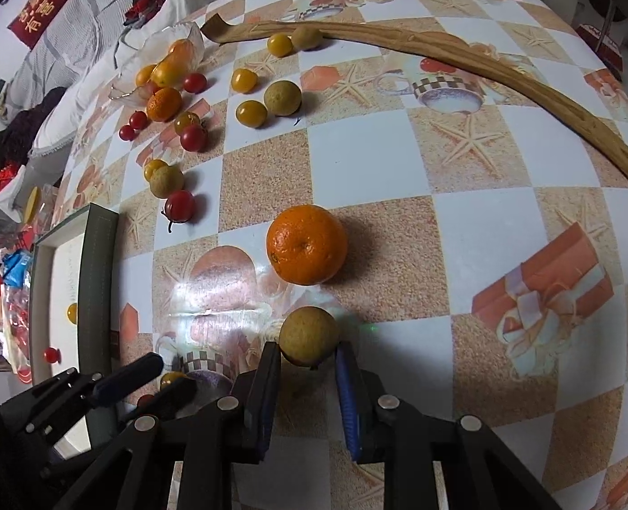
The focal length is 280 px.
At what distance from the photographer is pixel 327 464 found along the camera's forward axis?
122 mm

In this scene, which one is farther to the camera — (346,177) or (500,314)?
(346,177)

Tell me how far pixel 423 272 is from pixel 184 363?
0.160 metres

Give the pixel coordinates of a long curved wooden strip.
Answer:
[470,60]

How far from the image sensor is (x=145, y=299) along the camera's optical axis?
18.6cm

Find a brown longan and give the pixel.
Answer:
(309,337)

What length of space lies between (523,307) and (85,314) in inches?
12.17

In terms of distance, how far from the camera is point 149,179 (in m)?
0.191

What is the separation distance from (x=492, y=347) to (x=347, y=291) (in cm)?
8.2

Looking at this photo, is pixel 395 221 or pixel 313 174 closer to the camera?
pixel 395 221

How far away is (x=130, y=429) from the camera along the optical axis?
0.181ft

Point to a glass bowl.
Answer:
[187,34]

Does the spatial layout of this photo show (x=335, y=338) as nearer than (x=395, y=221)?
Yes

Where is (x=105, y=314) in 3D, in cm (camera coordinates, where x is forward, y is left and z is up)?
(19.4, 18.8, -4.9)

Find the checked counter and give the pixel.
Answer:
[404,163]

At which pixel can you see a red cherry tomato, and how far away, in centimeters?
[181, 206], 17.2 centimeters

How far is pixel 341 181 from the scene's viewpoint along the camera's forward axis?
0.156 meters

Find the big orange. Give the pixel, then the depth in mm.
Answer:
[307,244], 121 mm

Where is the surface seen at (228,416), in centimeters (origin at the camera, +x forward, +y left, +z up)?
(6.8, 2.5, -4.6)

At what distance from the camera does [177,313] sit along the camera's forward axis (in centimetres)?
17.2

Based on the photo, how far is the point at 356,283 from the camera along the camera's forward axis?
141 millimetres

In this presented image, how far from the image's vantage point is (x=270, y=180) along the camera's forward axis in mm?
171

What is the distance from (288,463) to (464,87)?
10.52 inches
